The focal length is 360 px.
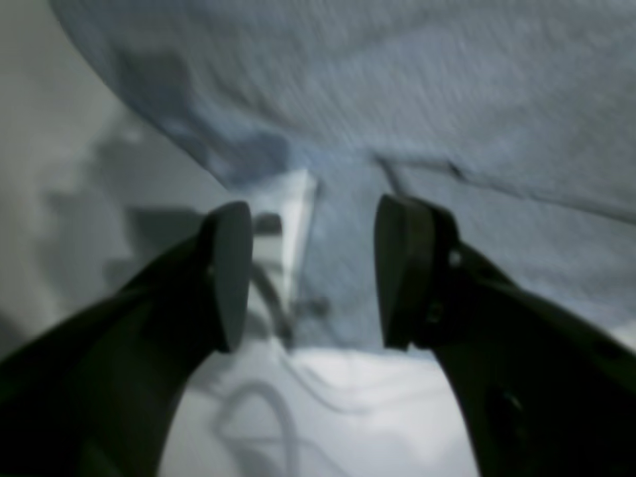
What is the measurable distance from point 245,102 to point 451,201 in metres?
0.169

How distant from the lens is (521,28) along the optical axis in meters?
0.263

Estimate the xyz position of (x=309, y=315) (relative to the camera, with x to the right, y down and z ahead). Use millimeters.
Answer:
(-6, 60, 283)

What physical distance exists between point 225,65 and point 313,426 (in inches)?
11.26

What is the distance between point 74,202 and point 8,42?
0.113 m

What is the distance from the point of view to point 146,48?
0.803ft

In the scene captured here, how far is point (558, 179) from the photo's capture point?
0.921 ft

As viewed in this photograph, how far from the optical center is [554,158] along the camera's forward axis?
0.278 meters

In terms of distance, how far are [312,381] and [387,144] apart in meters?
0.196

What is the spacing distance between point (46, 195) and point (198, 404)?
0.193m

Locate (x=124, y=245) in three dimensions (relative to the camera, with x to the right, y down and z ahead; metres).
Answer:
(-0.142, 0.005, 0.265)

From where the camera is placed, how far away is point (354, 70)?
0.257 metres

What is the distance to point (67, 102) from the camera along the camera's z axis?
0.815 ft

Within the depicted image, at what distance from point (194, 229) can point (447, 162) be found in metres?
0.196

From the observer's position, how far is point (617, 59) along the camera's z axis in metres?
0.270

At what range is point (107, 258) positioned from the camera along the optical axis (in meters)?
0.266

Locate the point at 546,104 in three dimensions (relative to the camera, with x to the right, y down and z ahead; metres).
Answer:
(0.173, -0.102, 0.272)

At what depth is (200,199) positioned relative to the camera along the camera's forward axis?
0.263 metres
